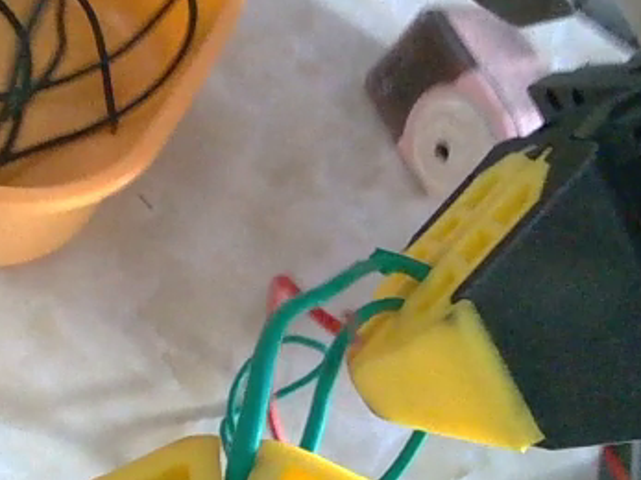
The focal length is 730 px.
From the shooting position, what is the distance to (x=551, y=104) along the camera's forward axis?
0.193 m

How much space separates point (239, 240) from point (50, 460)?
10.9cm

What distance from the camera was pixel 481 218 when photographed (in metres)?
0.162

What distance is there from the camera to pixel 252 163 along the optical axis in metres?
0.306

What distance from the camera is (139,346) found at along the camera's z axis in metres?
0.243

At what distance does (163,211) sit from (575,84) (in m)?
0.155

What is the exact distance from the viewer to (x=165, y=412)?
0.236m

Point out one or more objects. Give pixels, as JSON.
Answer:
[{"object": "green cable", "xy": [253, 408]}]

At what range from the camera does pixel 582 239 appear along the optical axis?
0.140 meters

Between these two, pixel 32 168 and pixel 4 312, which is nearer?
pixel 4 312

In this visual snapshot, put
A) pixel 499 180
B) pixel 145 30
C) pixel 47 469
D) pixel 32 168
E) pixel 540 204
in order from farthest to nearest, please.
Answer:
pixel 145 30
pixel 32 168
pixel 47 469
pixel 499 180
pixel 540 204

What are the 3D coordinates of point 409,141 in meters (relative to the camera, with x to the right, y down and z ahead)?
(0.040, -0.046, 0.343)

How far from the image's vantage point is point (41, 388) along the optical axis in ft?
0.720

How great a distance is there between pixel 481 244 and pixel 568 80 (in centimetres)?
5.9

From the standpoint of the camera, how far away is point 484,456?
29.2 centimetres

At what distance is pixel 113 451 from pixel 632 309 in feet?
0.507

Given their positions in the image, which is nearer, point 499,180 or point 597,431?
point 597,431

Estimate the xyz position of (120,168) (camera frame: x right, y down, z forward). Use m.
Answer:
(-0.054, -0.019, 0.193)
